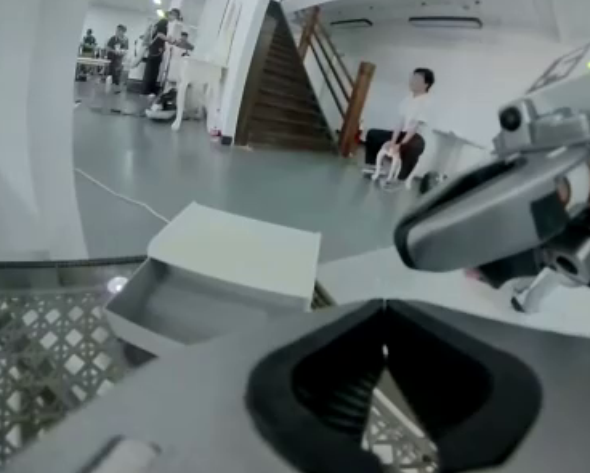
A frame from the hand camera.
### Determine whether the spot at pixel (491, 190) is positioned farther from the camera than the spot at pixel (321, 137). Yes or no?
No

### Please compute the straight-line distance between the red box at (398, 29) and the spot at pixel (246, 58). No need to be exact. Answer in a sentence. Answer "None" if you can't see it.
None

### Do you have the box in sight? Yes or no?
Yes

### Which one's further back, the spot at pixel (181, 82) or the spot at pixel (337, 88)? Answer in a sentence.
Of the two, the spot at pixel (181, 82) and the spot at pixel (337, 88), the farther is the spot at pixel (337, 88).

